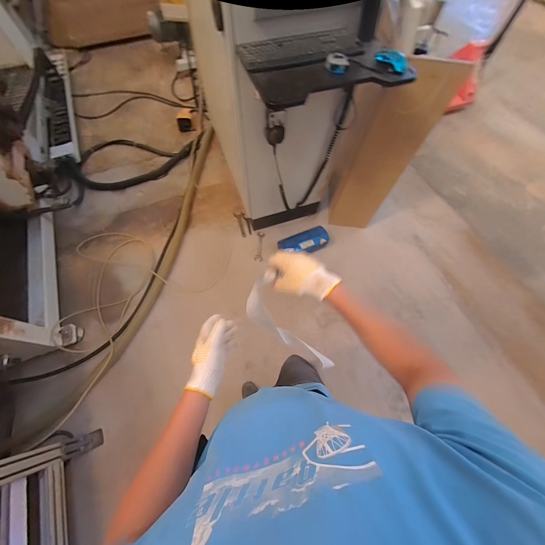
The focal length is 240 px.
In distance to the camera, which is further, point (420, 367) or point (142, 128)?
point (142, 128)

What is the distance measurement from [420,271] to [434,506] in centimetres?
183.1

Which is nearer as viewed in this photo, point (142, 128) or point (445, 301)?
point (445, 301)

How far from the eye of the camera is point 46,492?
98.6 centimetres

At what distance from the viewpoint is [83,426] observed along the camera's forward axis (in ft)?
4.058

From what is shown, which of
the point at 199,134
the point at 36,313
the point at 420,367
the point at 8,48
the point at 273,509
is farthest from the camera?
the point at 199,134

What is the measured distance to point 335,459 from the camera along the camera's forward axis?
0.802ft

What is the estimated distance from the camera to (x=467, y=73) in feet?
2.964

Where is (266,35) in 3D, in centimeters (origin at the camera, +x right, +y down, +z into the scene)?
(-2.1, -80.9, 81.3)

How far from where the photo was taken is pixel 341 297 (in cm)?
184.1

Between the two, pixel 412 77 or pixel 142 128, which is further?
pixel 142 128

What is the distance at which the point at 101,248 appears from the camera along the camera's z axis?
1.703 metres

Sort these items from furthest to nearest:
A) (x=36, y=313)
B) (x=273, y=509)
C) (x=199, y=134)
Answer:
(x=199, y=134), (x=36, y=313), (x=273, y=509)

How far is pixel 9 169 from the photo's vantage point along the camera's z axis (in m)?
1.191

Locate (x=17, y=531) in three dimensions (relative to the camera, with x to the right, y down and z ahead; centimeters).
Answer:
(-95.4, 97.0, 89.1)

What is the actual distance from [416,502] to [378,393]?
142.0cm

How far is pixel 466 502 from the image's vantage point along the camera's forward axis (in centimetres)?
18.0

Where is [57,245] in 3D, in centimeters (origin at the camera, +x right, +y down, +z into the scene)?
(-150.6, -18.8, 166.4)

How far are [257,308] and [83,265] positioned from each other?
1596 mm

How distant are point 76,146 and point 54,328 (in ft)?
5.157

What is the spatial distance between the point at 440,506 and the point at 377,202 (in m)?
1.569

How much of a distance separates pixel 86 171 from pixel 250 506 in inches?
100.33

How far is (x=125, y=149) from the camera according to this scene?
211.5cm
